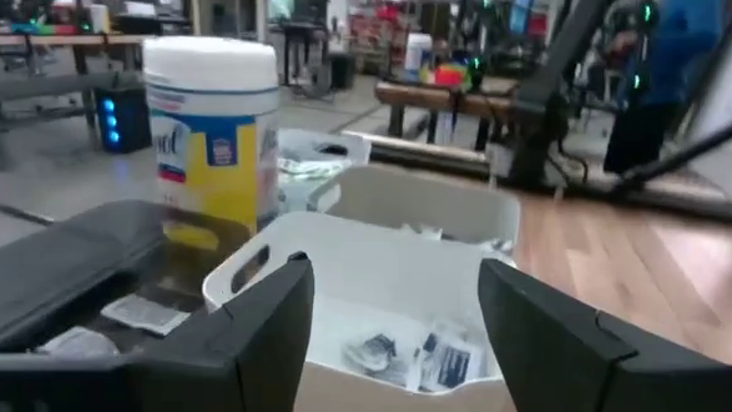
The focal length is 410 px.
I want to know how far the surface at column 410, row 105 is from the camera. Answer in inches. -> 70in
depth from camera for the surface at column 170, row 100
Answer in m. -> 0.30m
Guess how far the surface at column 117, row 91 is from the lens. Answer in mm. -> 3058mm
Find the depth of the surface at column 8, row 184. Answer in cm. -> 253cm
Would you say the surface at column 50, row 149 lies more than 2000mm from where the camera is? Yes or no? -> Yes
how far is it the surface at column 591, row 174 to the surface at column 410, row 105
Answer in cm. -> 116cm
